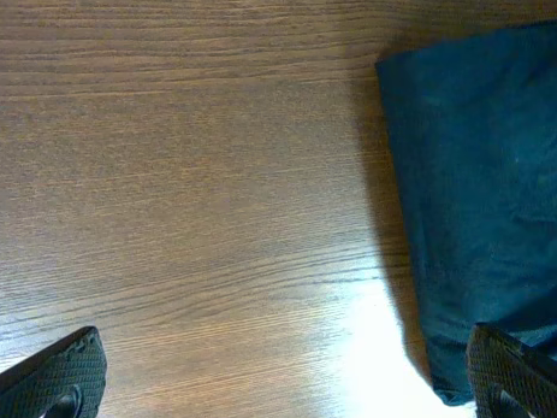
1. fingers to the navy cloth at (492, 148) how far
Roughly is fine.
about 255 mm
